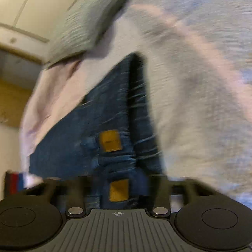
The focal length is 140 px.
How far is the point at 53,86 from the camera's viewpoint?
1.813 ft

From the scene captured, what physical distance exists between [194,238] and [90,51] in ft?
1.510

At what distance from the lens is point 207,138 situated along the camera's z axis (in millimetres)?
109

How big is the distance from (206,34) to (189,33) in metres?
0.026

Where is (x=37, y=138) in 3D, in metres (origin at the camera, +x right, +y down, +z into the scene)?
(-0.469, 0.059, 0.665)

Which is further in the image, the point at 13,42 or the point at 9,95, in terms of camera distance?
the point at 9,95

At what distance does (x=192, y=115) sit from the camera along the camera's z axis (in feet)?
0.408

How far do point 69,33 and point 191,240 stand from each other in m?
0.444

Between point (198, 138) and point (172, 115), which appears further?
point (172, 115)

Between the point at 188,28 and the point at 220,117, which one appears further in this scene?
the point at 188,28

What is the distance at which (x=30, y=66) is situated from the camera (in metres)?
2.308

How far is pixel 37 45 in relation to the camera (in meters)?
1.487

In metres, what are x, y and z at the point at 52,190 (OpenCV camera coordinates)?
(-0.040, 0.036, 0.067)

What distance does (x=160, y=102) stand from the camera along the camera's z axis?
154 millimetres

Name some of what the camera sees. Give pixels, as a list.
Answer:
- waistband (118,155)

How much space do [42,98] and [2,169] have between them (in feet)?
5.582

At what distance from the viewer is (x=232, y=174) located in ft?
0.271

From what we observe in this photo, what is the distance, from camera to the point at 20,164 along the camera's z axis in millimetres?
1645
